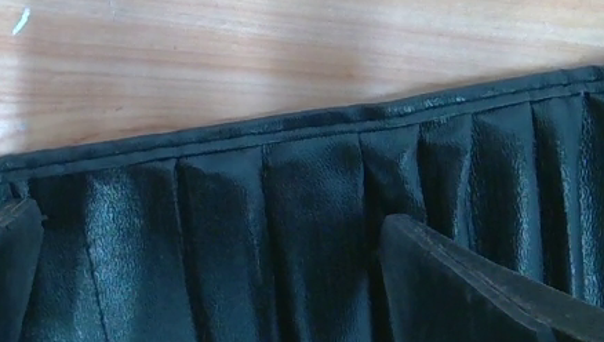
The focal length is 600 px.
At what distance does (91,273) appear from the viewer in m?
0.14

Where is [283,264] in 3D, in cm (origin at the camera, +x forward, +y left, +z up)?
(15.0, 0.5, -2.3)

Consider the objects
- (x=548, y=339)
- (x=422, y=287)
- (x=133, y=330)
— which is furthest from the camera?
(x=133, y=330)

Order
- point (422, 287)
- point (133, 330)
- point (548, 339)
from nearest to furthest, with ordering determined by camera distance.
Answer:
point (548, 339) < point (422, 287) < point (133, 330)

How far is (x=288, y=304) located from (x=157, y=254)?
0.04 meters

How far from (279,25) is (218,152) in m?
0.04

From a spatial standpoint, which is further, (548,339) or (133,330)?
(133,330)

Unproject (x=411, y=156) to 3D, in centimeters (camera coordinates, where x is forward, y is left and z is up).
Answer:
(15.1, -2.6, 0.4)

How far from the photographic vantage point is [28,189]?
0.14m

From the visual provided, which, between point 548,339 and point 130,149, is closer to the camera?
point 548,339

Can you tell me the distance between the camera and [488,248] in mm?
156

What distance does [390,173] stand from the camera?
15.0 cm

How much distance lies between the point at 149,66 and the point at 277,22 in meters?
0.03

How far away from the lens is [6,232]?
0.12 m

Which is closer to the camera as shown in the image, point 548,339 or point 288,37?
point 548,339

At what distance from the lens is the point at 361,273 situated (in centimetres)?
15.4

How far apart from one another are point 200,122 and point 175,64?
0.02m

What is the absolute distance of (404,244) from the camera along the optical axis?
0.444 feet

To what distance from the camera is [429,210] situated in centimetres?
15.3

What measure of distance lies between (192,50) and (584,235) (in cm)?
10.7

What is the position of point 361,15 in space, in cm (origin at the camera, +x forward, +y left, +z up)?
(15.0, -1.4, 3.8)

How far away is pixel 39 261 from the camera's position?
14.0cm

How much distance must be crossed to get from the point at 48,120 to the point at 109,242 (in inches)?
1.35
